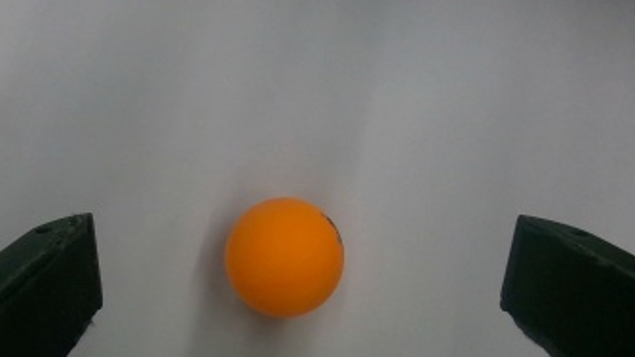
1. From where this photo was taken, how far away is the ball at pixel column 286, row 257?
12.8 cm
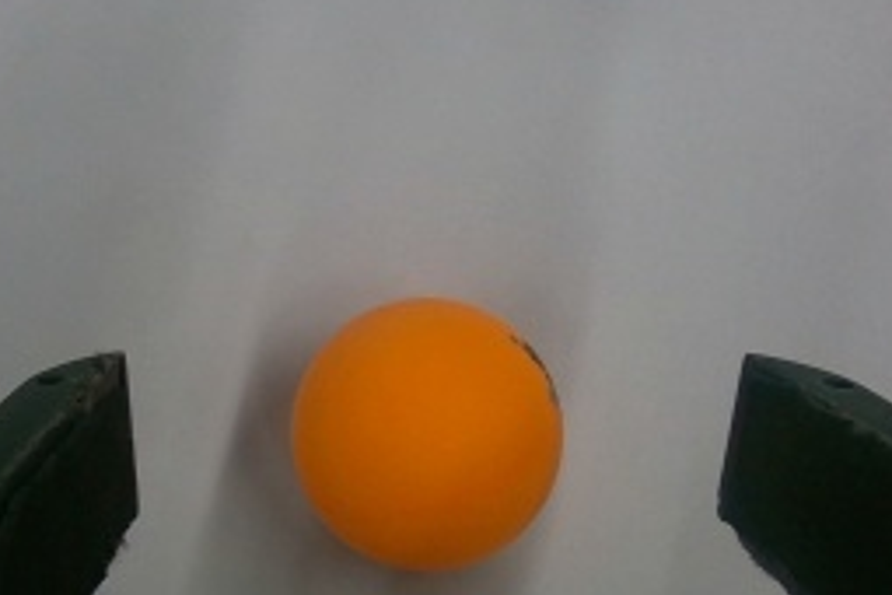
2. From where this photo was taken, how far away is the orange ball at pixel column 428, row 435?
10.1 cm
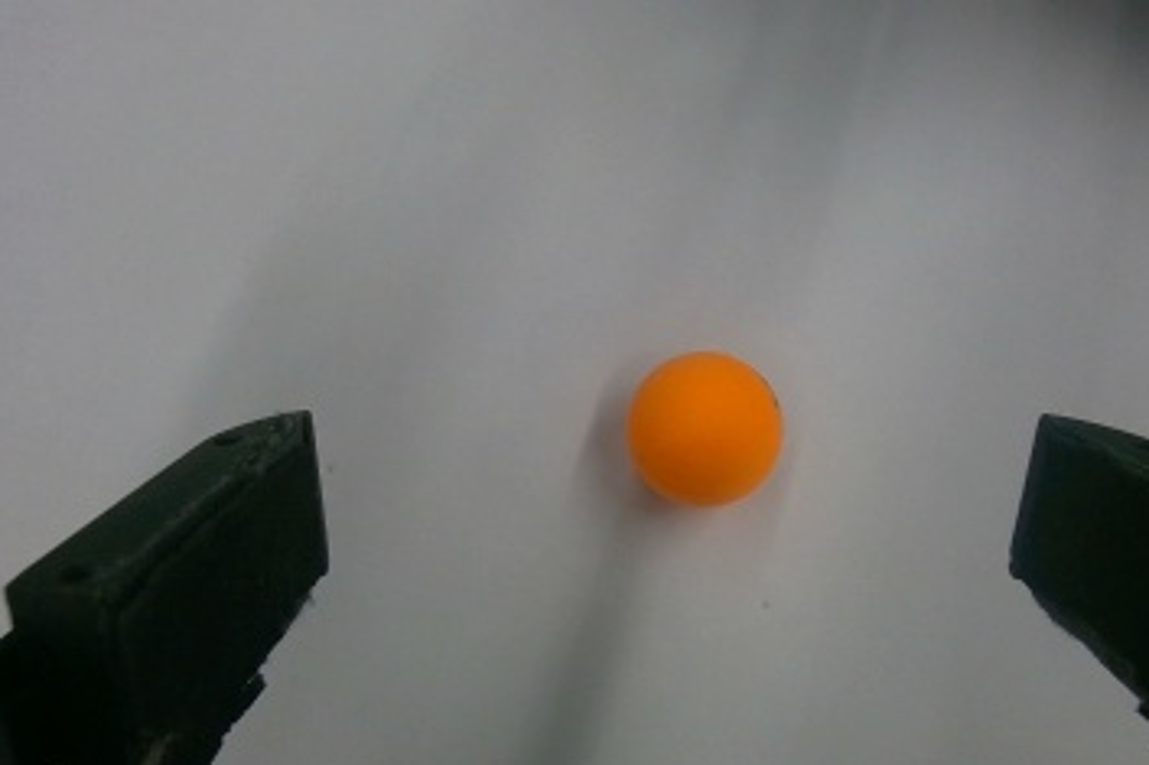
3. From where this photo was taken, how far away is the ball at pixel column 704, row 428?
17.1 cm
